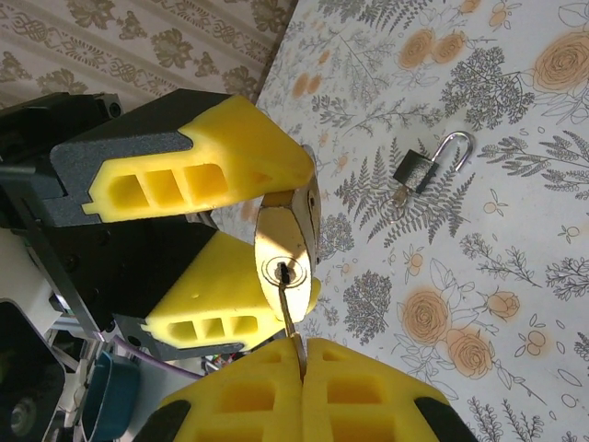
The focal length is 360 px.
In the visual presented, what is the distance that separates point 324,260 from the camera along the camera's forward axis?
0.377 meters

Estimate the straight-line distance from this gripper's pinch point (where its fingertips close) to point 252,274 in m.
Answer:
0.056

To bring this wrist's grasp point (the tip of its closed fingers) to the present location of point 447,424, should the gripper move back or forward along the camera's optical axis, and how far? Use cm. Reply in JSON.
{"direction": "back", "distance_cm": 3.7}

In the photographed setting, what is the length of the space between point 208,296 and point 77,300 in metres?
0.046

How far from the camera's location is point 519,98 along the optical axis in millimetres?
248

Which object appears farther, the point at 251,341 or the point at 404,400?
the point at 251,341

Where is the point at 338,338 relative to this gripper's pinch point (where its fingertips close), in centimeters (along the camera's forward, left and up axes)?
(23.8, -3.7, -7.3)

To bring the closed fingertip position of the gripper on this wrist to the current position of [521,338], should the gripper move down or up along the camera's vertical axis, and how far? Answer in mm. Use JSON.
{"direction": "down", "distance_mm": 33}

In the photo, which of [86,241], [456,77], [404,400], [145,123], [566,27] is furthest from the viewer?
[456,77]

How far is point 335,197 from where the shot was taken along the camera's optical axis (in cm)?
39.0

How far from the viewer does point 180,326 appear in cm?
13.8

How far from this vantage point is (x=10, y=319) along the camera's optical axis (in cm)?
10.7

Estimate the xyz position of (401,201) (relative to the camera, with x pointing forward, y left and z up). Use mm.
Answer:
(310, -90, 17)

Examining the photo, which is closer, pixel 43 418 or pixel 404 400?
pixel 404 400

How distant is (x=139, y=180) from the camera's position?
0.102m

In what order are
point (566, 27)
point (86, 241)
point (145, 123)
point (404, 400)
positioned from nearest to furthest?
point (404, 400)
point (145, 123)
point (86, 241)
point (566, 27)

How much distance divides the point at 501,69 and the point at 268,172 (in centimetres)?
24.9

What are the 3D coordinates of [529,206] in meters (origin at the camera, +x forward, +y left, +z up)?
(0.224, -0.147, 0.009)

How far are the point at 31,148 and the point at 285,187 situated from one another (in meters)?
0.084

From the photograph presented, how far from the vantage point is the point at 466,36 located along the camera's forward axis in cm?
30.1

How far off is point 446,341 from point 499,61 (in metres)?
0.211

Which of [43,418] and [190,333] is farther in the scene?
[190,333]

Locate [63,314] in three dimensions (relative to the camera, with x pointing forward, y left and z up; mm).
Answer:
(146, 96, -39)

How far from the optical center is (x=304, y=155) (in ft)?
0.369

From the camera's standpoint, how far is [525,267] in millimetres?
217

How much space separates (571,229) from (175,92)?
219 millimetres

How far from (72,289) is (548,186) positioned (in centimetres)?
25.5
